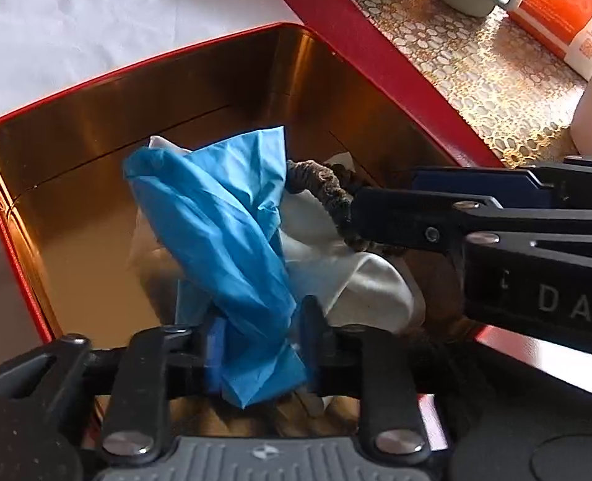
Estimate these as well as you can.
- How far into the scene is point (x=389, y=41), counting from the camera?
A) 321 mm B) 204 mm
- A
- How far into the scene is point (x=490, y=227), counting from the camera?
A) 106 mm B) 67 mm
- A
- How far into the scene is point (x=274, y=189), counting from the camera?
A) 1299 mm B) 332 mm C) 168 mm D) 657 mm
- C
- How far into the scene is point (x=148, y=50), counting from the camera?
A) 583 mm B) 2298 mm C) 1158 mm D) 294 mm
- D
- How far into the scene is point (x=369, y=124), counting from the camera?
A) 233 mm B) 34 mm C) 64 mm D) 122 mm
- A
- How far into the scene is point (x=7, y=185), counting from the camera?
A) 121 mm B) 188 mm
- B
